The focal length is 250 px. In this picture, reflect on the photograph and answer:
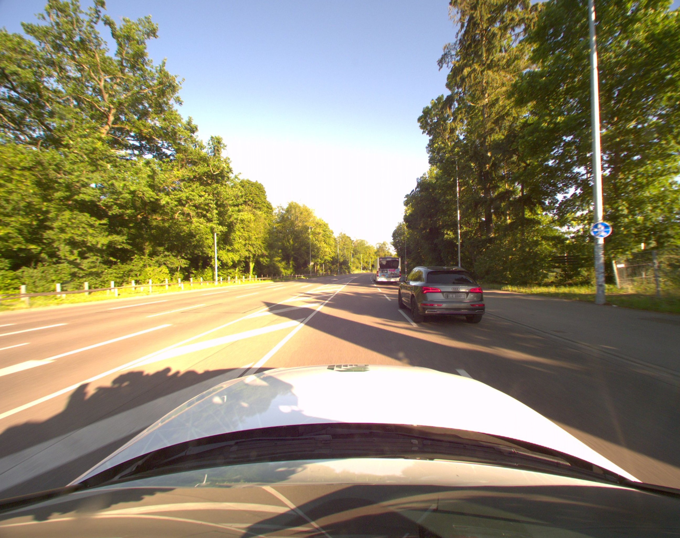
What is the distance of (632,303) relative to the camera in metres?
9.02

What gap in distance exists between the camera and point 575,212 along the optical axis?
15.5m

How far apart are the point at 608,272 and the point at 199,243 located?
34.2 metres

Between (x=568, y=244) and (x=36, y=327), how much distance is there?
22.2 meters

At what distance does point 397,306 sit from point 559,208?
40.7 ft

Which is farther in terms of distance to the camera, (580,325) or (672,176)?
(672,176)

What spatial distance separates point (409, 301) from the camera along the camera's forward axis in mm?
8185

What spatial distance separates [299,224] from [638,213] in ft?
170

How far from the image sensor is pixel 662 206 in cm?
1236

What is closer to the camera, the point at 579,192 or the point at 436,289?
the point at 436,289

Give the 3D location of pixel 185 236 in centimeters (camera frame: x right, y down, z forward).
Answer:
(-1835, -354, 2930)

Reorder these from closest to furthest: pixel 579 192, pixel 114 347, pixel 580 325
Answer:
pixel 114 347
pixel 580 325
pixel 579 192

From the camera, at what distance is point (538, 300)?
38.2 feet

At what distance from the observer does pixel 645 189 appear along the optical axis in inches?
497

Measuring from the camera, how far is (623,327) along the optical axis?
6.44 metres

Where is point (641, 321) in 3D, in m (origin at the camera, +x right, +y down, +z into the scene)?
(8.14, 1.46, 6.98)

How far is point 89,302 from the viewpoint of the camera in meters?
13.5

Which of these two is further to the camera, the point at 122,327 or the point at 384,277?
the point at 384,277

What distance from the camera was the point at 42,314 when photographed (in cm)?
1022

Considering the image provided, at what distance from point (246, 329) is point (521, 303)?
37.0 feet

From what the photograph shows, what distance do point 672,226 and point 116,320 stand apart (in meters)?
22.9

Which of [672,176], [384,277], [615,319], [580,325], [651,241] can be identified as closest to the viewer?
[580,325]

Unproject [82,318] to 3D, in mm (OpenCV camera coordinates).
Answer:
(-8814, 1690, 8553)
